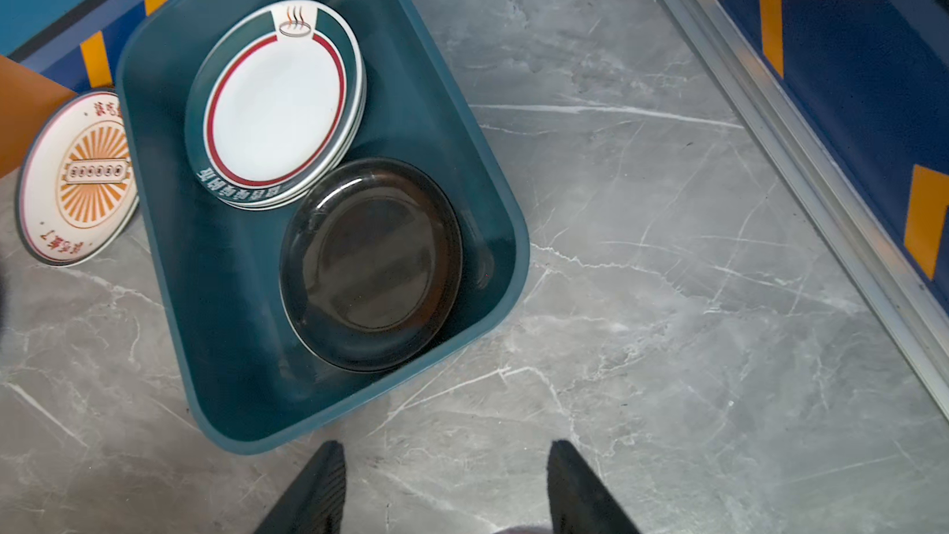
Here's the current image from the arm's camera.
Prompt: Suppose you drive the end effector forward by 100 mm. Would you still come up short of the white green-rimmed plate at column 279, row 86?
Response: yes

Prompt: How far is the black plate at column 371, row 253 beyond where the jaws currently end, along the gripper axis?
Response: ~211 mm

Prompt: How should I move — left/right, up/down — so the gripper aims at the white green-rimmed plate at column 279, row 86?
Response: 148 mm left and 43 mm up

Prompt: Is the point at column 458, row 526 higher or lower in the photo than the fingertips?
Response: lower

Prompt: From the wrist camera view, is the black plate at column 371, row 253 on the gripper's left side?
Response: yes

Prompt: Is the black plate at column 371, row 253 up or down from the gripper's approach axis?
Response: down

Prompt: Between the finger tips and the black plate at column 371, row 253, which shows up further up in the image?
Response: the black plate at column 371, row 253

